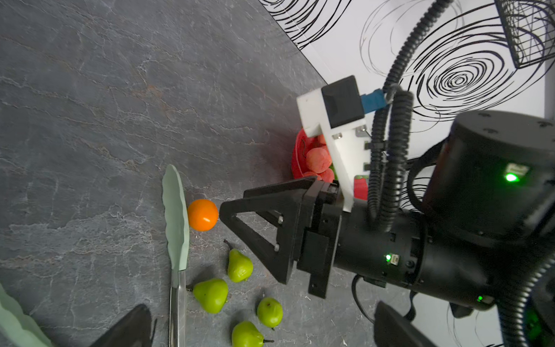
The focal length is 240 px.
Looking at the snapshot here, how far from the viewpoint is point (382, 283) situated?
19.7 cm

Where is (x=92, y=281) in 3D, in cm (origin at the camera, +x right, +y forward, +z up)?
(-14.9, 18.2, -8.2)

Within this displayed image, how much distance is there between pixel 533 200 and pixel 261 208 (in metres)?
0.154

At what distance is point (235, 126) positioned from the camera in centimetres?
33.7

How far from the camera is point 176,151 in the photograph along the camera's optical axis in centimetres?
26.1

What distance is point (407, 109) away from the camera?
5.17 inches

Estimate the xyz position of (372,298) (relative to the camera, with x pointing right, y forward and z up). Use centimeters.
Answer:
(21.5, 55.9, -26.8)

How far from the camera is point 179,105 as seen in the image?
27.5cm

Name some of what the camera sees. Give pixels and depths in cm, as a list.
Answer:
- tangerine (202, 214): 24.0 cm

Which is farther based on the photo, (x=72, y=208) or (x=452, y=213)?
(x=72, y=208)

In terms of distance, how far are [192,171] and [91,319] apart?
0.499ft

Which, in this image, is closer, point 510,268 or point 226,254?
point 510,268

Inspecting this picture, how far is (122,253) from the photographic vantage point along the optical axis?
20.2cm

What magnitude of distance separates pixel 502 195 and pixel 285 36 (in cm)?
46.3

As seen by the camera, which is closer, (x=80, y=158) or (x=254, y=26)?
(x=80, y=158)

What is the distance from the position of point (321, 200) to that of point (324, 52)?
504 millimetres

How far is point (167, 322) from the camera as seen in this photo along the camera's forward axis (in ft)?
0.714

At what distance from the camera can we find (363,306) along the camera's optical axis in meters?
0.517
